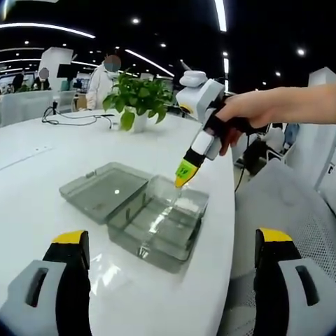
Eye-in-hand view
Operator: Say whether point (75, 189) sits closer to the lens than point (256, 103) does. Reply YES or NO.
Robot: NO.
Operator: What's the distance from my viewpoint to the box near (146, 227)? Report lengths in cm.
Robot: 22.7 centimetres.
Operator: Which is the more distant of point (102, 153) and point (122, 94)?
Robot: Point (122, 94).
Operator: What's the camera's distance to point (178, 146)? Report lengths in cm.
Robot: 66.1 centimetres.
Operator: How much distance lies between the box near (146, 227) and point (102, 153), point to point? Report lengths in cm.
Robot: 30.3 centimetres.
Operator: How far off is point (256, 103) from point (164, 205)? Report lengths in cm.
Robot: 24.8 centimetres.
